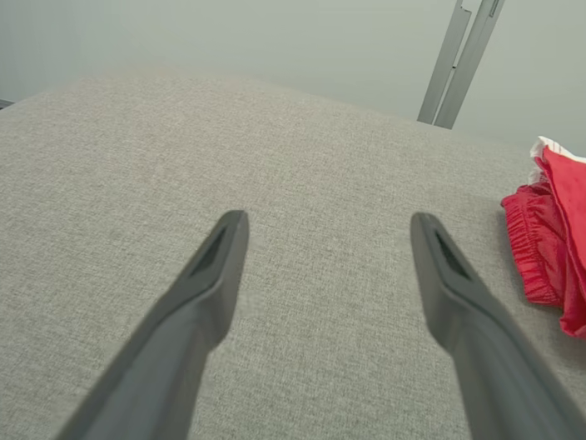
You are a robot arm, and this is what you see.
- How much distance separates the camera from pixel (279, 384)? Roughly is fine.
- Roughly 8 inches.
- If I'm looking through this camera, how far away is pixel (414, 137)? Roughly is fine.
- Roughly 17 inches.
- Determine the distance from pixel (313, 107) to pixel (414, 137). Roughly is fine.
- Roughly 5 inches.
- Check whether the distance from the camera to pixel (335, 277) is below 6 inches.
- No.
